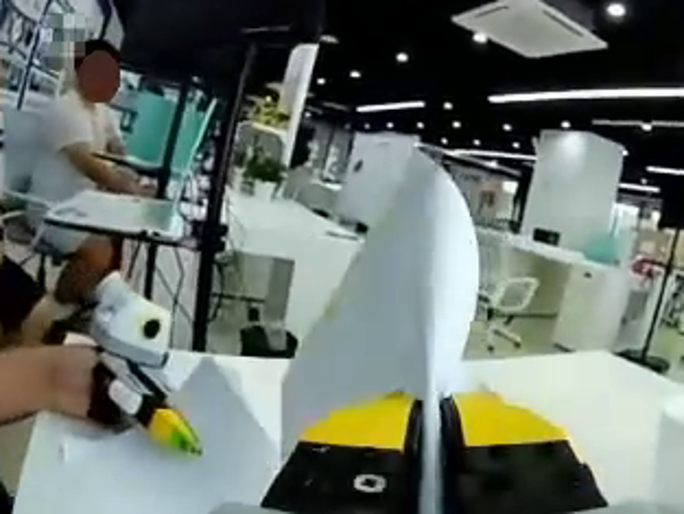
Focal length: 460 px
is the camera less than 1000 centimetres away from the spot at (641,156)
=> yes
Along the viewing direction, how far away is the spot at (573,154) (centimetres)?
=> 482.5 centimetres
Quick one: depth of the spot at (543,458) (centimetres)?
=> 8.1 centimetres
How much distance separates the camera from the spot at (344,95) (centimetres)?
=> 525.5 centimetres
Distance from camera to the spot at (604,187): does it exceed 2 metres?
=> yes
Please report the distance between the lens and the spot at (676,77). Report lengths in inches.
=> 128.4 inches
